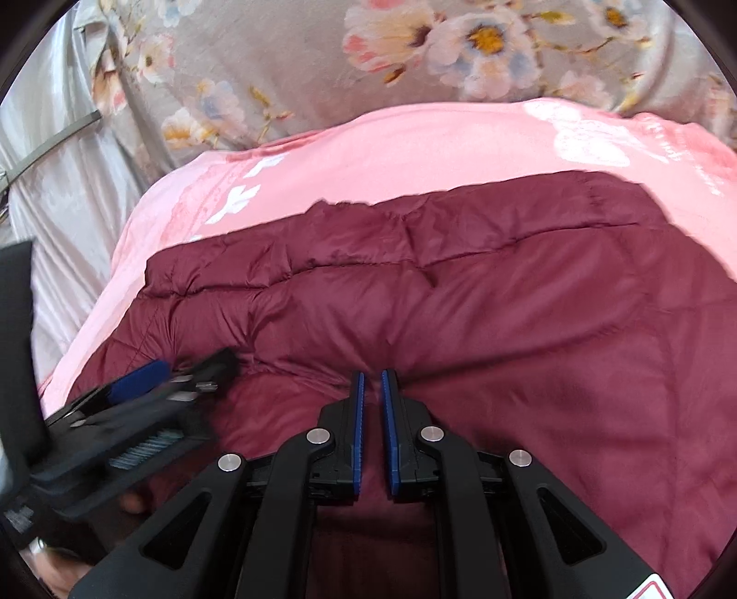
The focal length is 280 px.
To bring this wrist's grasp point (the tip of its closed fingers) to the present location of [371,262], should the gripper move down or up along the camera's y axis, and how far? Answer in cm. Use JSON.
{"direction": "up", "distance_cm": 5.9}

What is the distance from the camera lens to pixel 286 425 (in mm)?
119

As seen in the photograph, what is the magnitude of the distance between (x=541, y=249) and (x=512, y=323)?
0.042 metres

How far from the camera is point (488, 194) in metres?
0.145

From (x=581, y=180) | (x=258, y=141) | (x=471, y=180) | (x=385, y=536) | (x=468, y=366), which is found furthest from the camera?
(x=258, y=141)

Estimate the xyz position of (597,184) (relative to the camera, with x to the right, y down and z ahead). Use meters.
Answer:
(0.137, -0.074, 0.119)

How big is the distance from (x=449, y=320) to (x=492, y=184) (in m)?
0.103

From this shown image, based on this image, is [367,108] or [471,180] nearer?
[471,180]

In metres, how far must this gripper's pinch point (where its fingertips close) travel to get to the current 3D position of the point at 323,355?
0.027

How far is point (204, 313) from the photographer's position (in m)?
0.177

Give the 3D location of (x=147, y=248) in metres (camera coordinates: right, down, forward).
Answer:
(-0.487, -0.129, 0.473)

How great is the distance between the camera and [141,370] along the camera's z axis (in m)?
0.159

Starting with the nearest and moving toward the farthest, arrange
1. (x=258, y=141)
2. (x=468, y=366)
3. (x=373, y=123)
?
1. (x=468, y=366)
2. (x=373, y=123)
3. (x=258, y=141)

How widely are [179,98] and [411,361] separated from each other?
31.22 inches

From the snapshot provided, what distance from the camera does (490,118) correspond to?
358 mm

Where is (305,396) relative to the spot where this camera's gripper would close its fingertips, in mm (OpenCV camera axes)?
(-32, 6, 0)

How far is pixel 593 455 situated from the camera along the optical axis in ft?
0.217

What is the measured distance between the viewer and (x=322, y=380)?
0.134 m

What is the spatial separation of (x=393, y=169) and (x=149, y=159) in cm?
70.4

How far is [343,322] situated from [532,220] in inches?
4.17

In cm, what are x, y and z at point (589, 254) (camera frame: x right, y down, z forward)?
(9.7, -2.3, 9.7)

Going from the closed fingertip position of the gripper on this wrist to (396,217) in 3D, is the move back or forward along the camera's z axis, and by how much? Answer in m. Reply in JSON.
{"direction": "forward", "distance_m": 0.038}

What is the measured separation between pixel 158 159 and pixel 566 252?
919 millimetres

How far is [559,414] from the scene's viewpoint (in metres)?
0.079

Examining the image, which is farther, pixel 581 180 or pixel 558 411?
pixel 581 180

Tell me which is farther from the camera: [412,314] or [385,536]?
[412,314]

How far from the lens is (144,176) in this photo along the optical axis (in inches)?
21.56
